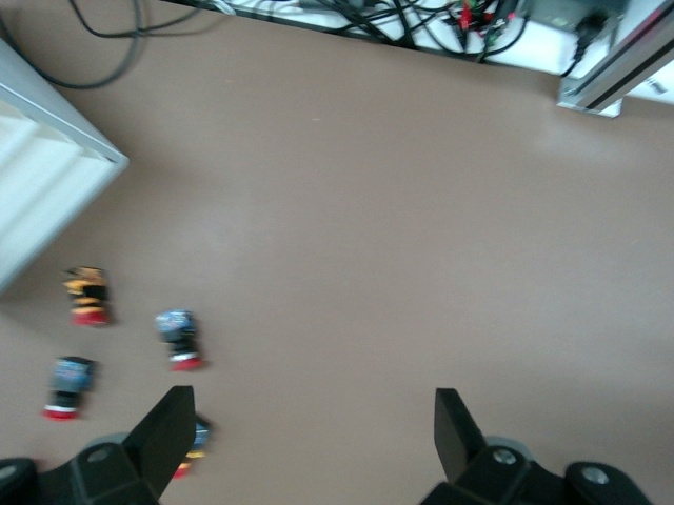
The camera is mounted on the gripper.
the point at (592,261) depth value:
54.3 cm
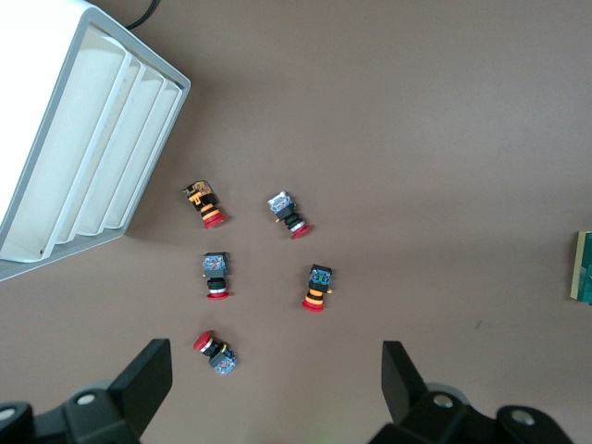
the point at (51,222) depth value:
40.3 cm
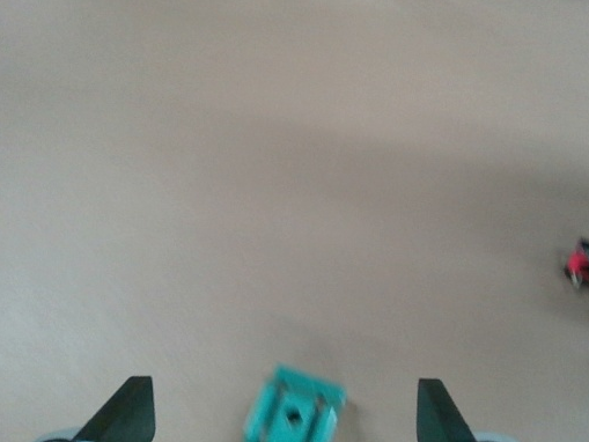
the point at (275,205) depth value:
35.7 cm
